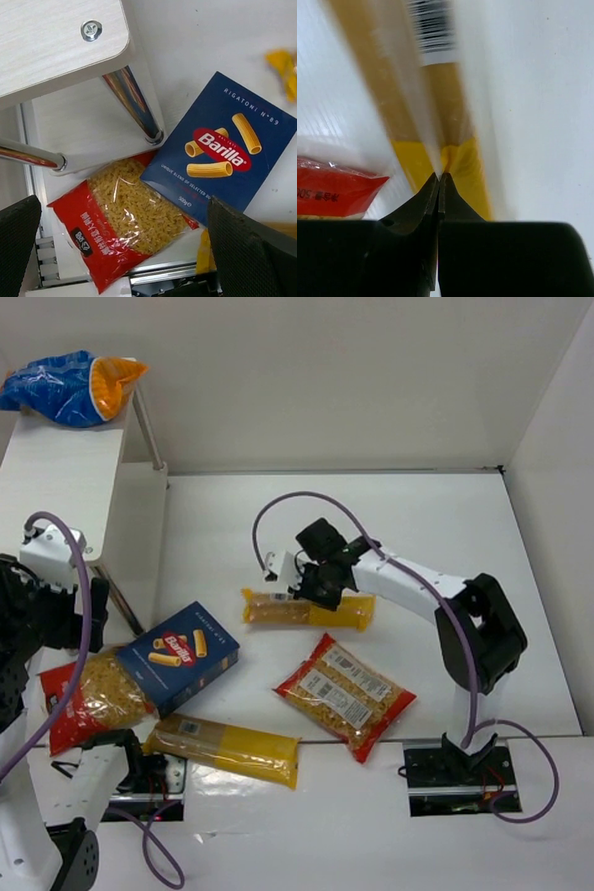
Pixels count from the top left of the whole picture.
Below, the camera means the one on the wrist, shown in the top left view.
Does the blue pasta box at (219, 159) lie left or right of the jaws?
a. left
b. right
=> b
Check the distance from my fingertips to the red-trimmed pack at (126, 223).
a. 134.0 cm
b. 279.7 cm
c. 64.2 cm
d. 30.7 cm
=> d
